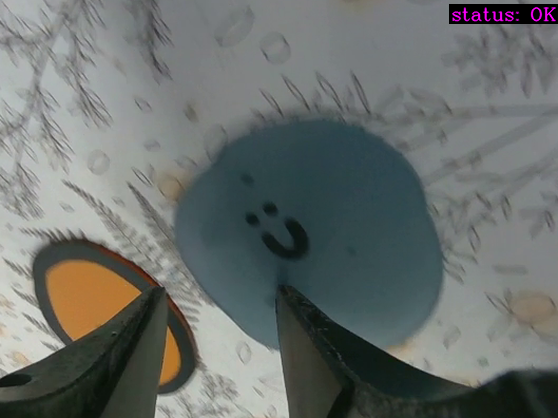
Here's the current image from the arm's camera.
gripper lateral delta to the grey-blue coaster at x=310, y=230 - right by 0.026 m
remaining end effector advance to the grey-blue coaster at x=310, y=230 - 0.007 m
